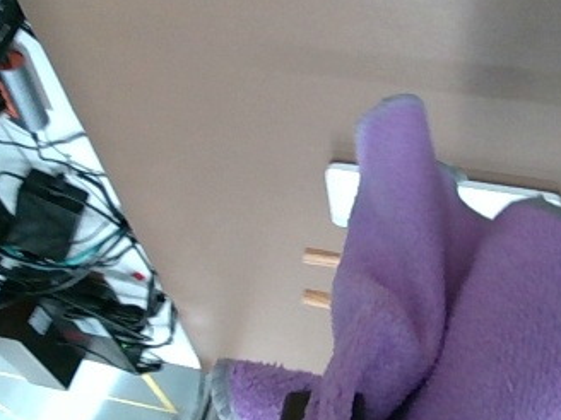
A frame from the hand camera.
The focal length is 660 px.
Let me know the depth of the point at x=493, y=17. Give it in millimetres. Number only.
425
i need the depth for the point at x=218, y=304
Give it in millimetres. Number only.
905
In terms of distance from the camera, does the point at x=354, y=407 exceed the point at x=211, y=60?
No.
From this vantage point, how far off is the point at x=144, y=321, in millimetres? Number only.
1107
